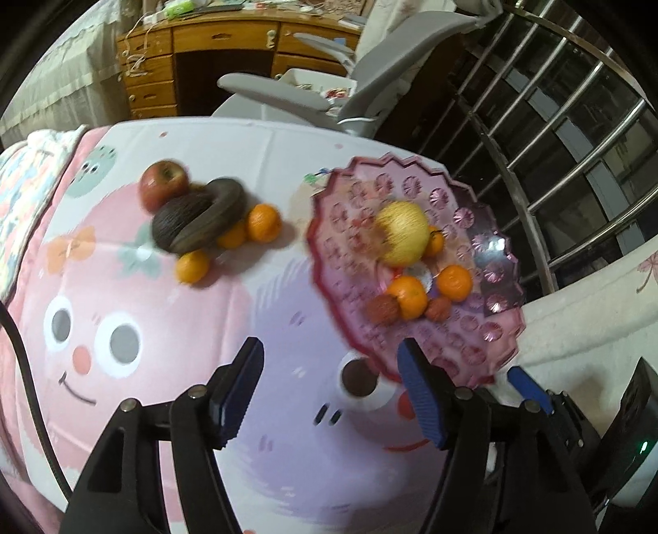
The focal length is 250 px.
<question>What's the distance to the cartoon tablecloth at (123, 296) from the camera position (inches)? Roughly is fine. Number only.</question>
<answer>8</answer>
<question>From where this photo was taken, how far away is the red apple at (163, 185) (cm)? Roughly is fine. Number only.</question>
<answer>21</answer>
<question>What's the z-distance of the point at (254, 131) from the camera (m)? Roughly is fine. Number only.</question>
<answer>0.34</answer>
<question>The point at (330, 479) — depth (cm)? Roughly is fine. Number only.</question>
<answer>19</answer>
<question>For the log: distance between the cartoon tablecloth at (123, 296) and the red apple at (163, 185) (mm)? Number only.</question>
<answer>126</answer>
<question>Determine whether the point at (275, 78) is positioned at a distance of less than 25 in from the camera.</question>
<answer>nope</answer>
